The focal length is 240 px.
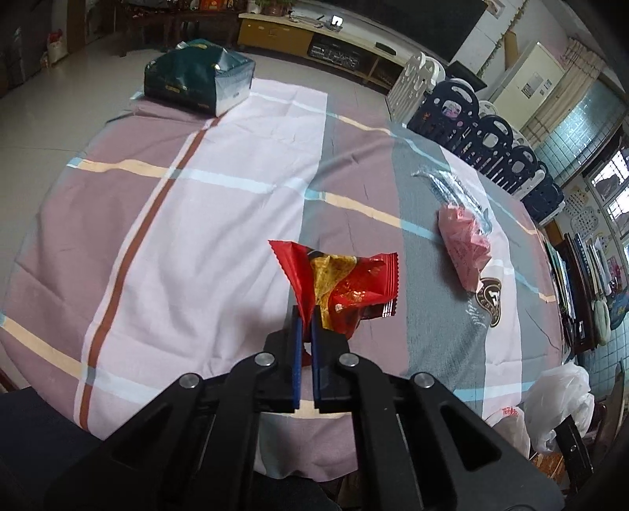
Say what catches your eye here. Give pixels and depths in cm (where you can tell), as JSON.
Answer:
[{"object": "pink wrapper", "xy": [464, 244], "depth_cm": 23.9}, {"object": "clear plastic wrapper", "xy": [448, 183]}, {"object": "dark green box", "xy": [197, 79], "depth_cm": 23.2}, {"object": "striped tablecloth", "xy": [220, 220], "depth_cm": 20.4}]

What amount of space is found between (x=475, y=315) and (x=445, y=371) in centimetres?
9.3

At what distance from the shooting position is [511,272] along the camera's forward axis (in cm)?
32.0

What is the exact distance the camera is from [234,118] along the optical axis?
28.1 centimetres

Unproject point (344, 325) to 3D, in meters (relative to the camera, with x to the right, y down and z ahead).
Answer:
(0.023, 0.042, 0.134)

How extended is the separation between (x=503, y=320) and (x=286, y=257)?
0.36 m

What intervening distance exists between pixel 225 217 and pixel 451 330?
26.4 cm

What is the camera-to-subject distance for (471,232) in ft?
0.75

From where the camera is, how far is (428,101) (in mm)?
1076

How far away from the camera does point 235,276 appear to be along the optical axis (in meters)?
0.18

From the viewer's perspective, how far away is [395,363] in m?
0.19

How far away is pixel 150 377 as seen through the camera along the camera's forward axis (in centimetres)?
12.8

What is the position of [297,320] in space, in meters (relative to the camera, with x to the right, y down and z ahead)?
(-0.003, 0.030, 0.105)

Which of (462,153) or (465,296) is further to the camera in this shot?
(462,153)

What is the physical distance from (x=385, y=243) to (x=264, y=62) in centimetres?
202.0

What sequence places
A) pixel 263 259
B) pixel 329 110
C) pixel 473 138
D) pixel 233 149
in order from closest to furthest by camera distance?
pixel 263 259 < pixel 233 149 < pixel 329 110 < pixel 473 138

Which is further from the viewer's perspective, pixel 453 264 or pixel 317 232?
pixel 453 264

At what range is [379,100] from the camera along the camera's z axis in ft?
5.57
